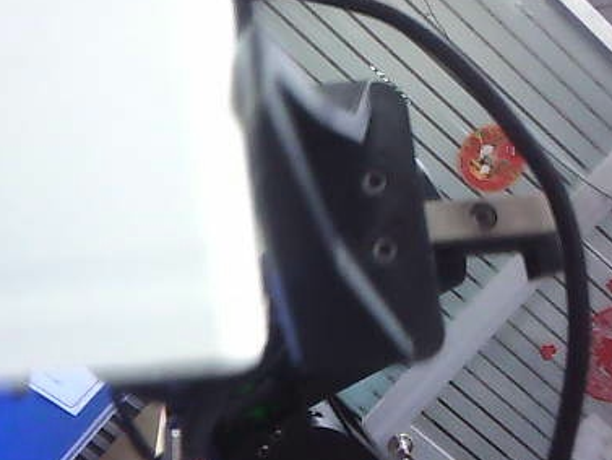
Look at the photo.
Operator: Could you estimate how far the spot at pixel (116,249) is from the camera?
a: 0.049 m
b: 0.238 m
c: 0.083 m
d: 0.141 m
Robot: c: 0.083 m
Operator: how far the spot at pixel (200,54) from the spot at pixel (184,18)
Robot: 0.004 m
Operator: Could you estimate how far the spot at pixel (200,54) is from the camera?
a: 0.131 m
b: 0.082 m
c: 0.051 m
Robot: b: 0.082 m
Operator: How far off is the spot at pixel (114,13) from whoever took this picture?
a: 0.053 m
b: 0.080 m
c: 0.036 m
d: 0.024 m
Robot: b: 0.080 m
Operator: Is the spot at pixel (184,18) less than 0.052 m out from the lens?
a: No
b: Yes
Robot: a: No
